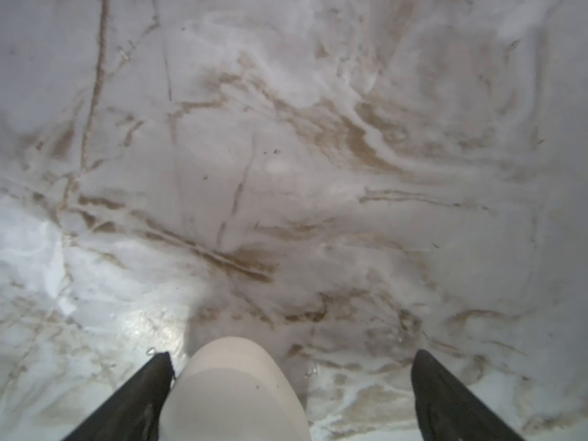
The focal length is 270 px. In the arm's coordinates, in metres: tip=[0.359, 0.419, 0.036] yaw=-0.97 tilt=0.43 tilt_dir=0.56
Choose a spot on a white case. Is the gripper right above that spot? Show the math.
White case: at (235, 395)
Where the gripper would land: (289, 344)
Gap right in the picture ≈ -0.016 m
Gap up in the picture ≈ -0.001 m
Picture right, in the arm's axes = (cos(yaw), sin(yaw)) = (cos(-0.97), sin(-0.97)) = (0.565, -0.825)
Picture up, in the arm's axes = (-sin(yaw), cos(yaw)) = (0.825, 0.565)
Move = gap right × picture right + gap up × picture up = -0.016 × (0.565, -0.825) + (-0.001) × (0.825, 0.565) = (-0.010, 0.013) m
New position = tip + move = (0.359, 0.419) + (-0.010, 0.013) = (0.349, 0.432) m
Distance to move = √((-0.010)² + 0.013²) = 0.016 m
Lined up (within 0.02 m)? 0.016 < 0.02, so yes
